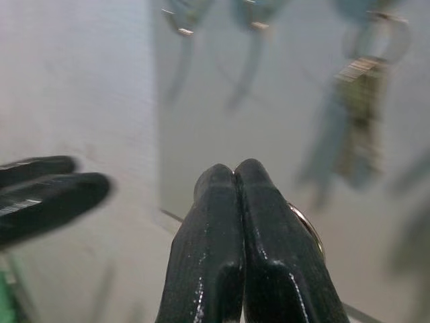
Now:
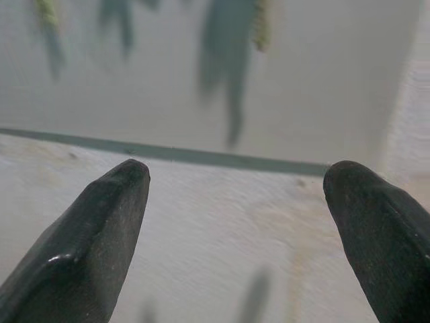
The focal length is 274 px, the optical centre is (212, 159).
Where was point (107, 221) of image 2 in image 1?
on the gripper
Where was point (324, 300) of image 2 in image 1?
out of view
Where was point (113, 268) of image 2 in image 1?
on the gripper
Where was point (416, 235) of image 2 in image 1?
on the gripper
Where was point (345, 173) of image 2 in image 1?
on the gripper
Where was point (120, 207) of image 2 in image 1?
on the gripper
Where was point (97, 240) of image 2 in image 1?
on the gripper
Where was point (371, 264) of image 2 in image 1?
on the gripper
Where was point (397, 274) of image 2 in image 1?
on the gripper
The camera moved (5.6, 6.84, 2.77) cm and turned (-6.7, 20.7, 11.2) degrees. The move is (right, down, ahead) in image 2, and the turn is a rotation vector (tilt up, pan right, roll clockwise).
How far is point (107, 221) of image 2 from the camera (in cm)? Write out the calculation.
Same point in image 1: it moves with the camera, so can't triangulate
Depth ≈ 6.3 cm
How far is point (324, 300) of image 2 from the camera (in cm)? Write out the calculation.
Same point in image 1: out of view, so can't triangulate
Depth ≈ 18.9 cm
